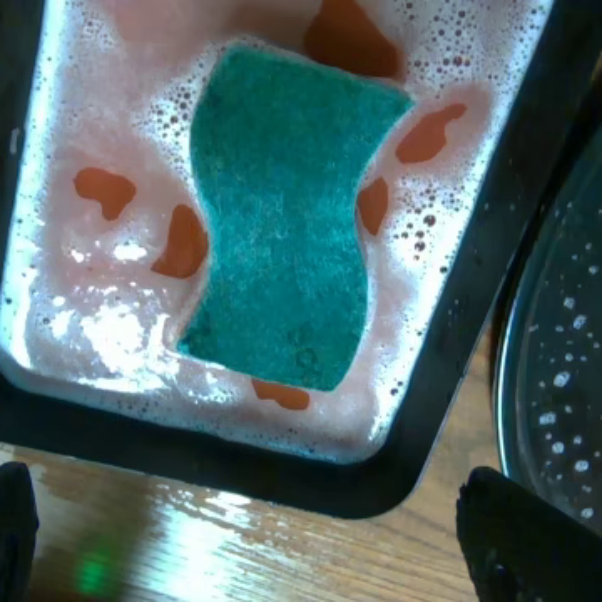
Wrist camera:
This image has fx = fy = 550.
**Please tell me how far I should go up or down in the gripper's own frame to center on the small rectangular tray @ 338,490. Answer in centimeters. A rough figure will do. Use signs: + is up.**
-10

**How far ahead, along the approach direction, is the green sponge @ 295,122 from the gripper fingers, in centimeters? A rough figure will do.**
12

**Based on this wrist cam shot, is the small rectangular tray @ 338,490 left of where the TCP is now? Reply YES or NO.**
NO

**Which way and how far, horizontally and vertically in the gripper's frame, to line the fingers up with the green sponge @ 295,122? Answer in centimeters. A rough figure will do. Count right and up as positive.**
(2, 5)

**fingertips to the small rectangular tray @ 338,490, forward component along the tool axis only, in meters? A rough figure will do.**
0.10

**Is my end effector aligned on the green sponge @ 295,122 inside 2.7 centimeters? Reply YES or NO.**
NO

